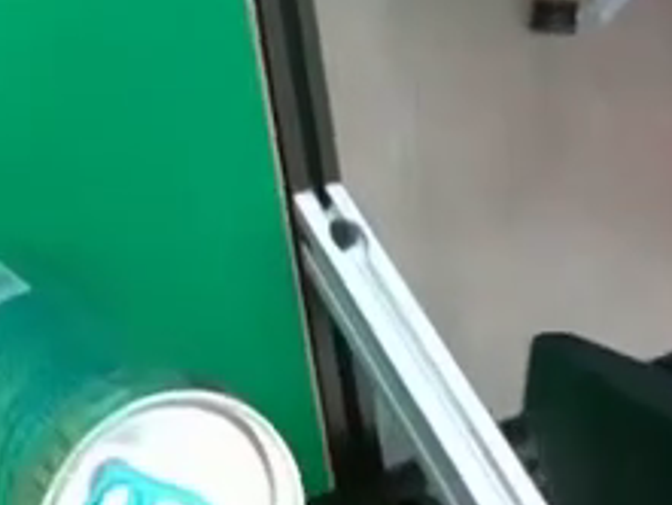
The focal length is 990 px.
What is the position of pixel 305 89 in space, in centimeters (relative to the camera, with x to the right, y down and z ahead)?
(-1.2, -5.7, 34.9)

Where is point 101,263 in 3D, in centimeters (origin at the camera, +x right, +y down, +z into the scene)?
(-7.5, 0.4, 31.0)

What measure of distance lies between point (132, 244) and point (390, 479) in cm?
12.6

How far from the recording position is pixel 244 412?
0.178 m

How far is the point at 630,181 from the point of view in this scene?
1523 millimetres

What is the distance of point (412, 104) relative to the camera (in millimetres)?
1263

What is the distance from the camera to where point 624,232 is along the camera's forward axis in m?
1.531

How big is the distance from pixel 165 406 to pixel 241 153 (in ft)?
0.560

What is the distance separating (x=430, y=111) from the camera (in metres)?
1.281

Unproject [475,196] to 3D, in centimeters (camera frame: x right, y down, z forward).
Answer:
(17.5, -7.5, 134.7)

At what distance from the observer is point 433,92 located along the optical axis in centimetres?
128.0

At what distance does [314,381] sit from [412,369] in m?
0.054

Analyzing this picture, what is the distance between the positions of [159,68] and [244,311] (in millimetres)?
89

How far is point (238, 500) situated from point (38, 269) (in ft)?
0.463

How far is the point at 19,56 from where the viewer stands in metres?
0.285

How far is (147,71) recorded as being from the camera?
12.21 inches

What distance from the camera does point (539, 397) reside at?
11.2cm
